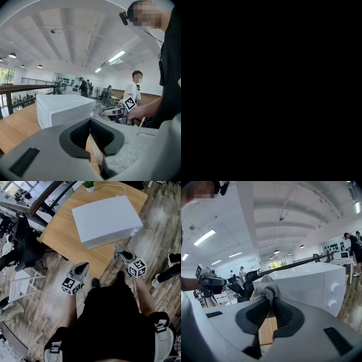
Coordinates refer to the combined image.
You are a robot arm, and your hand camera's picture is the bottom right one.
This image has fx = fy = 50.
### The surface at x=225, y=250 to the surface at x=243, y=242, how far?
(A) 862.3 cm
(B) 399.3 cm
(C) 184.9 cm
C

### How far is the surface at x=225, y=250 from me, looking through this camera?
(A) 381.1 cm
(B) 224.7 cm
A

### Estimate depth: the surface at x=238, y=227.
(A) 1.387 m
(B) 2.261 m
B

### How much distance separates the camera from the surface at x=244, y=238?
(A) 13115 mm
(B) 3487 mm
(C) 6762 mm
B

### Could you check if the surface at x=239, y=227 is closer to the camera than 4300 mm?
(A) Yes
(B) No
A

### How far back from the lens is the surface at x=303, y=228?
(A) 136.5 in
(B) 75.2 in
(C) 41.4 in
A

